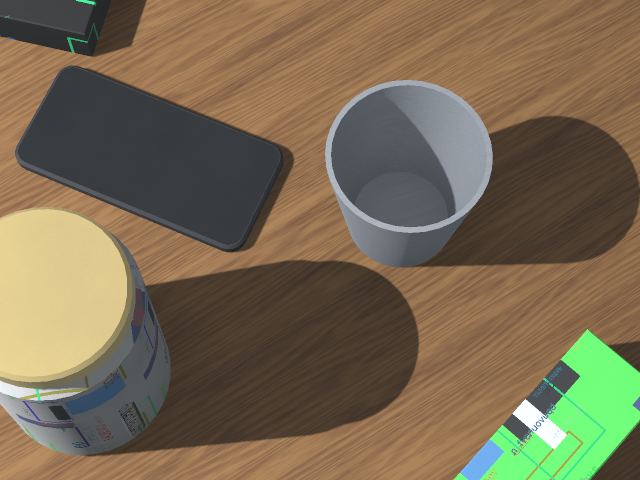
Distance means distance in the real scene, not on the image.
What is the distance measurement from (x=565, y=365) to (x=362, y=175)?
15.6 centimetres

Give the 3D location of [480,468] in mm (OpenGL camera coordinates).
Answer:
(80, -114, -694)

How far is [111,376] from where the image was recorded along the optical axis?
0.63 meters

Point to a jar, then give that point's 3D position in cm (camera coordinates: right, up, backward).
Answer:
[76,334], at (-10.7, -4.2, -61.1)

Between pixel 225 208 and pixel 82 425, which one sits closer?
pixel 82 425

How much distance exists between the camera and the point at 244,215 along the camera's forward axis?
2.541 ft

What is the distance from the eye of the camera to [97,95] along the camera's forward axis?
801mm

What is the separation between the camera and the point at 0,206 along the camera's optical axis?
0.79 metres

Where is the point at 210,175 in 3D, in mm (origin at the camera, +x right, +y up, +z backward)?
(-62, 36, -783)

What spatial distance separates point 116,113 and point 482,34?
0.724 feet

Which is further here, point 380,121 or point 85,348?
point 380,121

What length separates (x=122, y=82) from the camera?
0.81m

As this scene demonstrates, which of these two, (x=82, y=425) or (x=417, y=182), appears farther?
(x=417, y=182)

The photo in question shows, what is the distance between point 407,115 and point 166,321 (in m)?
0.17

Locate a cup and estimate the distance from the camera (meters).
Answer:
[407,168], 0.785 meters

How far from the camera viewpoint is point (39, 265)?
2.044 ft

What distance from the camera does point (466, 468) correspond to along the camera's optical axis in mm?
694

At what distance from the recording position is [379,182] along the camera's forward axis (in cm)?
78.6

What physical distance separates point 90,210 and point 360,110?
0.561 ft
